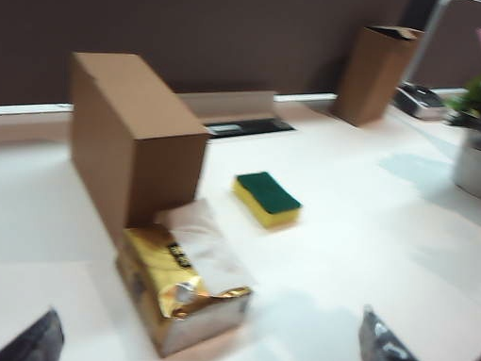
Q1. If the camera had to dodge the box at 137,139, which way should it dodge, left or right? Return JSON.
A1. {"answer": "right"}

Q2. To get the tissue pack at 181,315 farther from the gripper, should someone slide it right or left in the camera image? Return JSON.
A2. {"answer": "left"}

